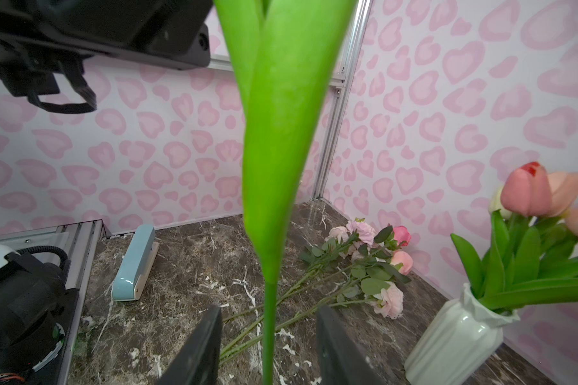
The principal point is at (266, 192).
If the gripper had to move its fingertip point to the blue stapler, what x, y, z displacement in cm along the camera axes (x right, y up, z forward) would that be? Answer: (-24.4, -9.0, 29.1)
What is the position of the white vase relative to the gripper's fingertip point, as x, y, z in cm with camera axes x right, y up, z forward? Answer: (24.1, -11.9, 17.2)
